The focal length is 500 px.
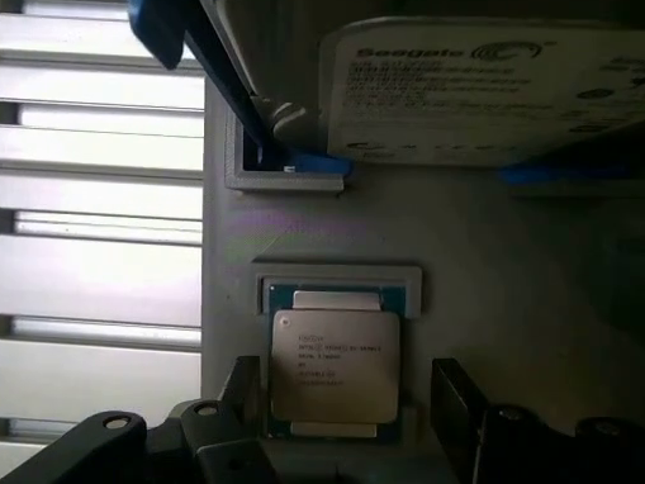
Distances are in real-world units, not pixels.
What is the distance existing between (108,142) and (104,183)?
0.049 ft

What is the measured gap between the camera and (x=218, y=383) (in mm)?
178

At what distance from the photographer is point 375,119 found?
0.10 m

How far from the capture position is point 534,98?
8.1cm

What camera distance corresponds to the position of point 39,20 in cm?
17.4

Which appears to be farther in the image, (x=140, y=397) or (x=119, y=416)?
(x=140, y=397)

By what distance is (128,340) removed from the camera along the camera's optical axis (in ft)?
0.61

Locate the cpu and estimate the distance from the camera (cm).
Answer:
(335, 368), 16.5 cm

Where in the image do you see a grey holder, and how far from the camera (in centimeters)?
(337, 276), 16.7 centimeters

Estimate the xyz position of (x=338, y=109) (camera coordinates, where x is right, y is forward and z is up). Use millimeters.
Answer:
(3, 90, 24)

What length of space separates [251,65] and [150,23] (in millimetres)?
20

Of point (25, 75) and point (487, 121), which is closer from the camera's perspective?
point (487, 121)

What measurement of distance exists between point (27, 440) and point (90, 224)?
0.09m

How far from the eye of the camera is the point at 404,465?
0.18 m

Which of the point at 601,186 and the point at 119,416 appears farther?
the point at 601,186

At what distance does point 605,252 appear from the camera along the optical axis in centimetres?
17.5

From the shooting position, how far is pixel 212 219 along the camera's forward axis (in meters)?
0.17

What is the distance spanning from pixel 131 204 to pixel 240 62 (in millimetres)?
129

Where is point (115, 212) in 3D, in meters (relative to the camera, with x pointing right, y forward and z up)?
(-0.076, 0.180, 0.011)
